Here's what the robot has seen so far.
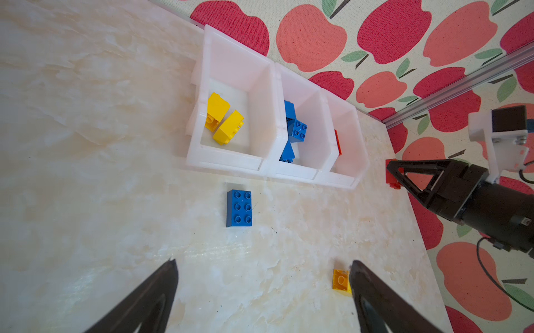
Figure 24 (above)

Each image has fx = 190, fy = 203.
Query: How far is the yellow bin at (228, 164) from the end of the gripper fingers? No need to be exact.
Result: 18 cm
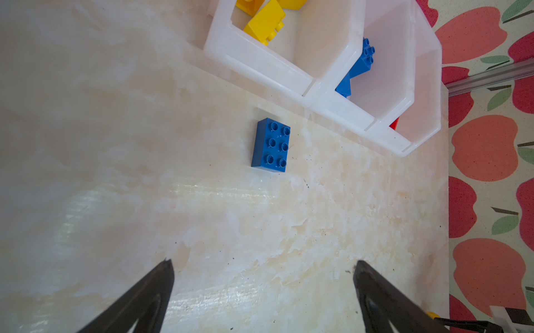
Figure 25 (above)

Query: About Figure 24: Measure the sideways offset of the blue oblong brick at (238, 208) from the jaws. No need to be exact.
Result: 3 cm left
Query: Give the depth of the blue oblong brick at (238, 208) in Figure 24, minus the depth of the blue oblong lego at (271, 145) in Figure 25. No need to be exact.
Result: 7 cm
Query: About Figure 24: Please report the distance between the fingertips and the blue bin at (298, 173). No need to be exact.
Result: 24 cm
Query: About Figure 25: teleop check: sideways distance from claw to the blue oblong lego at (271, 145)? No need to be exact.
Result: 1 cm right
